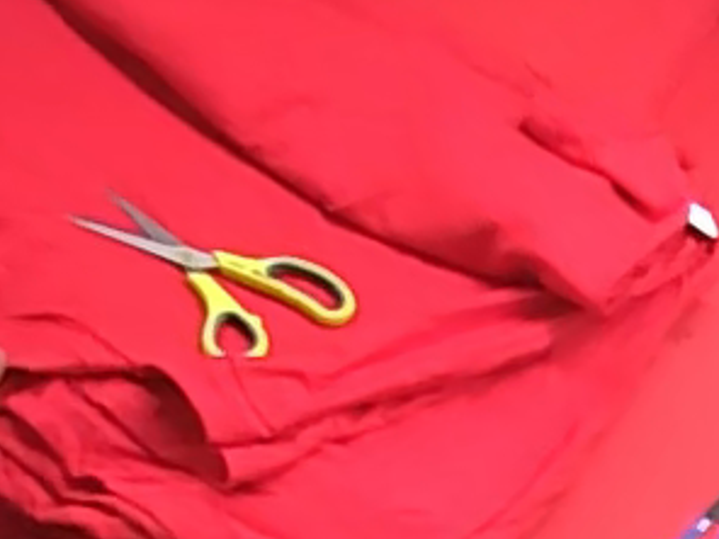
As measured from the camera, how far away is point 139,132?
90.1 centimetres

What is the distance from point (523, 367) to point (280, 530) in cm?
17.7

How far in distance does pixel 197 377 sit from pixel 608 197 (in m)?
0.282

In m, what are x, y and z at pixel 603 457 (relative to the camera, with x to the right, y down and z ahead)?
(0.141, 0.109, 0.775)

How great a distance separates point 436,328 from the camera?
780 mm

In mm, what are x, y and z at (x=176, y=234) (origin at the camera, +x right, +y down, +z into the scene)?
(-116, -22, 857)

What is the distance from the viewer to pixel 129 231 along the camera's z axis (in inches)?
33.81

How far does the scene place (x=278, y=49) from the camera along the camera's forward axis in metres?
0.933

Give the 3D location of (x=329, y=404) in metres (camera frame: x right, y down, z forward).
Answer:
(-0.017, 0.074, 0.740)

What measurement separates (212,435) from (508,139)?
328mm

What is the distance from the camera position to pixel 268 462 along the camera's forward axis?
28.11 inches

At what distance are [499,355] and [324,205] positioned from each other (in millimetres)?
169

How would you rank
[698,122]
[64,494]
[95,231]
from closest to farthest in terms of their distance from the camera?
1. [64,494]
2. [95,231]
3. [698,122]

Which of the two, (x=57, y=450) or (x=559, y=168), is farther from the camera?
(x=559, y=168)

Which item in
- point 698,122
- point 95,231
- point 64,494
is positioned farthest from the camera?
point 698,122

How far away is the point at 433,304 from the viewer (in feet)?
2.616

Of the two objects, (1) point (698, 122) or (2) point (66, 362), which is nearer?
(2) point (66, 362)

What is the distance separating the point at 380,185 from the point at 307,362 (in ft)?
0.549

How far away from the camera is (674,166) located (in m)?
0.905

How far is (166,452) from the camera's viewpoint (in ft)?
2.415

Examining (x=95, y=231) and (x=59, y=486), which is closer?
(x=59, y=486)

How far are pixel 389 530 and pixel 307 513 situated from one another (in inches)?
1.77

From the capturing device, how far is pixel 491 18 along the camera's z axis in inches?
40.11
